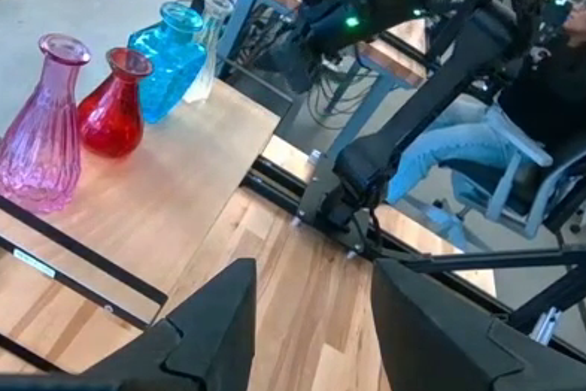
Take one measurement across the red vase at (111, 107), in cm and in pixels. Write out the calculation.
True size ≈ 10.5 cm
Edges: (105, 154), (120, 47)
Apparent size = √((120 - 105)² + (154 - 47)²) = 108 px
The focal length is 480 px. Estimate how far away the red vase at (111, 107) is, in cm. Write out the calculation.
Distance = focal length × true size / apparent size = 480 × 10.5 / 108 = 46.7 cm
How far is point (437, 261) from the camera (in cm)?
78.7
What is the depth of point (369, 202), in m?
0.771
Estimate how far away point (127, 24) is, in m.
2.750
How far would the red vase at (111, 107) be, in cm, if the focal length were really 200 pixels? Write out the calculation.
Distance = focal length × true size / apparent size = 200 × 10.5 / 108 = 19.4 cm
